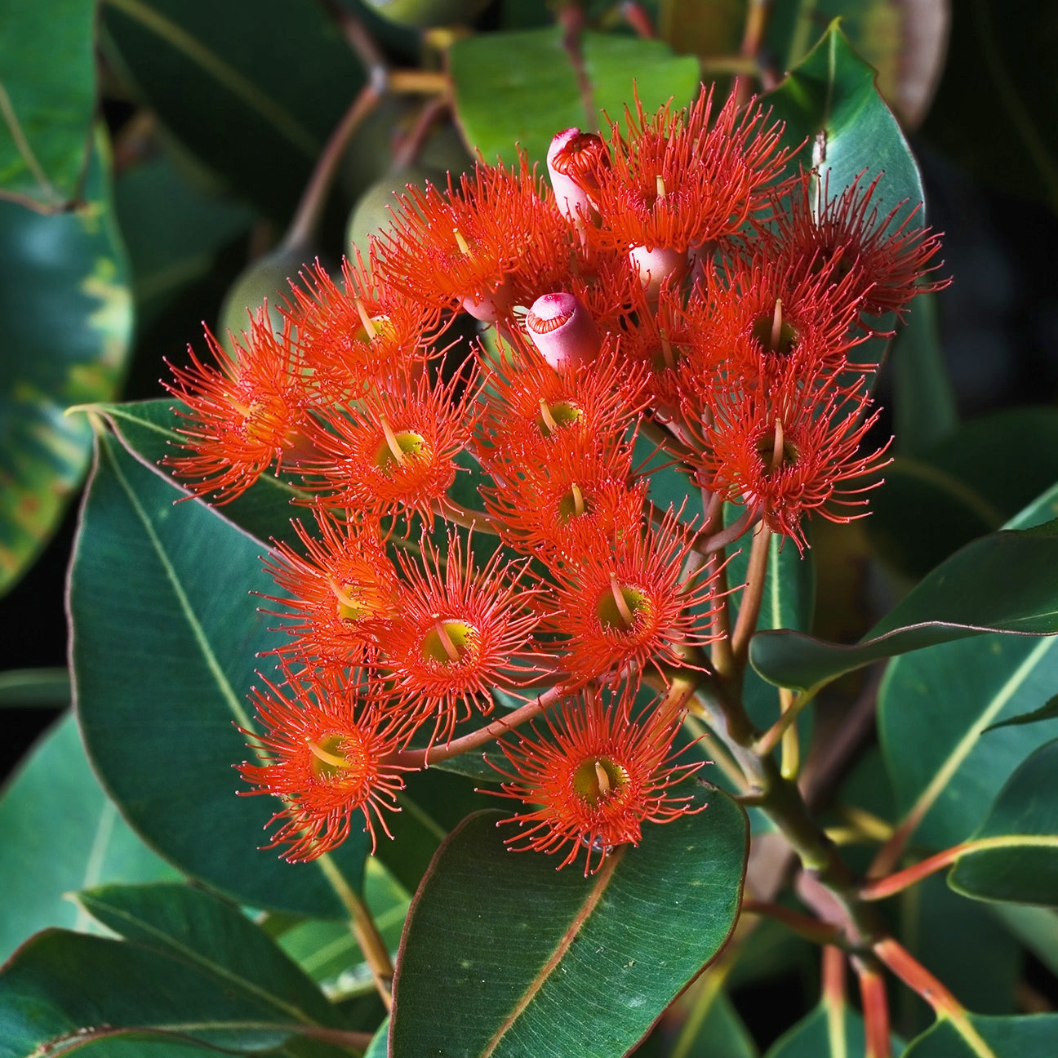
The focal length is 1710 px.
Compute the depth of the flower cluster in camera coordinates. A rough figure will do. 272 mm
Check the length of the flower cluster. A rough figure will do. 142 mm
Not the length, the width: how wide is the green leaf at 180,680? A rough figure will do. 45 mm
